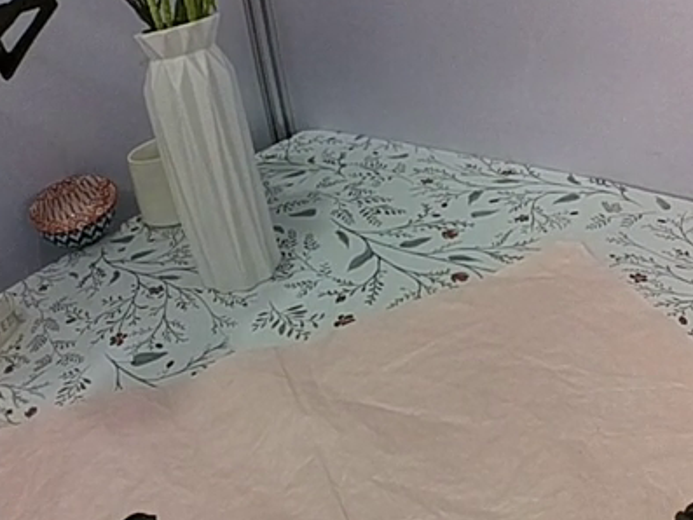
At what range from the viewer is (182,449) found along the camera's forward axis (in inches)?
14.76

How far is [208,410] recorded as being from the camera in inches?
15.93

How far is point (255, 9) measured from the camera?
0.83 meters

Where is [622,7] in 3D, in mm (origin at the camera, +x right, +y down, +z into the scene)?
(257, -240, 486)

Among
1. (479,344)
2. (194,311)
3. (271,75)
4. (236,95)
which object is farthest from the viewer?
(271,75)

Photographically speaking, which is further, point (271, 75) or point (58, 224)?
point (271, 75)

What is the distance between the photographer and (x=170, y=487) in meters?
0.34

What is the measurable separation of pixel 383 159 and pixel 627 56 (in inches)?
13.09

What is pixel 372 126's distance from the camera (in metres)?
0.81

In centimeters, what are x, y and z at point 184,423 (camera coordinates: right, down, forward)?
(-11.5, 11.4, 39.8)

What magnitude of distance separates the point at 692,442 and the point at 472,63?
48.5 centimetres

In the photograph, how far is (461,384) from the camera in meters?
0.38

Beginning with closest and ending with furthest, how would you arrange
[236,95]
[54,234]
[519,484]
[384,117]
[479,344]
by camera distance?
[519,484], [479,344], [236,95], [54,234], [384,117]

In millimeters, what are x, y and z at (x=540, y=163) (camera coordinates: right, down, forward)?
(219, -110, 645)

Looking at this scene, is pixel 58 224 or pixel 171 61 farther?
pixel 58 224

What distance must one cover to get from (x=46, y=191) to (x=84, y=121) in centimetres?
10.3

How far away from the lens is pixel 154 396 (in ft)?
1.40

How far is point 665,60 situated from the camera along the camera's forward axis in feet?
1.57

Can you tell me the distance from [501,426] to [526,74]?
408 mm

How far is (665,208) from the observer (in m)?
0.53

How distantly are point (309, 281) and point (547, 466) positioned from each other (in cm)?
28.2

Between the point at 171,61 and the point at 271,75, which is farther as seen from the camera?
the point at 271,75

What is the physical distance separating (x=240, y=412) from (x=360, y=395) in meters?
0.08
